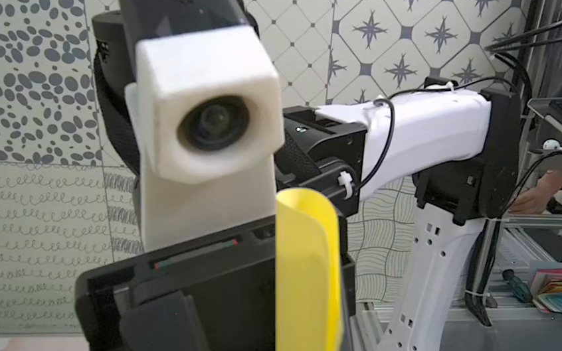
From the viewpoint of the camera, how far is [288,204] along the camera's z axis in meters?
0.094

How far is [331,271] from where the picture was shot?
91mm

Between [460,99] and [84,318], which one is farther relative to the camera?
[460,99]

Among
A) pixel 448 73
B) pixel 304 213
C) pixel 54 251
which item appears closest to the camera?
pixel 304 213

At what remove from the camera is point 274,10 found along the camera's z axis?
0.682 m

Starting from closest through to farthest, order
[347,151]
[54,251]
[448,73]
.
[347,151], [448,73], [54,251]

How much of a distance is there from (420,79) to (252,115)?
67.1cm

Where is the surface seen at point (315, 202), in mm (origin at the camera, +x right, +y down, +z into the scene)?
(8, 6, 96)

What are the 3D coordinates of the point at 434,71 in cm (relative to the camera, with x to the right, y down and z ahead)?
(25.5, -16.0, 72.9)

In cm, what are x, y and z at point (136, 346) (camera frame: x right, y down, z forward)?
(-4.2, 4.7, 13.3)

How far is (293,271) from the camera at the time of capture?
0.312 feet

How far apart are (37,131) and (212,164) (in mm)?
714

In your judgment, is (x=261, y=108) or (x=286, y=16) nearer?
(x=261, y=108)

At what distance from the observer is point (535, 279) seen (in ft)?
2.970

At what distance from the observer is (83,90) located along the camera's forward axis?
71.8cm

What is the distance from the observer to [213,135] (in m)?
0.120

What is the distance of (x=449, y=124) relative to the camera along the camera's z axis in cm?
37.1

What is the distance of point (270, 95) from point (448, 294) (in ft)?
1.400

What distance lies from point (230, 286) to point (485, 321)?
0.826m

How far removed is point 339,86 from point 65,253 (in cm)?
54.4

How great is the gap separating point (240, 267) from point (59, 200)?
2.354ft

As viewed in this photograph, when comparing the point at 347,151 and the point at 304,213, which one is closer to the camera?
the point at 304,213

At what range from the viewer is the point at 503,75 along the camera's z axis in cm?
74.1
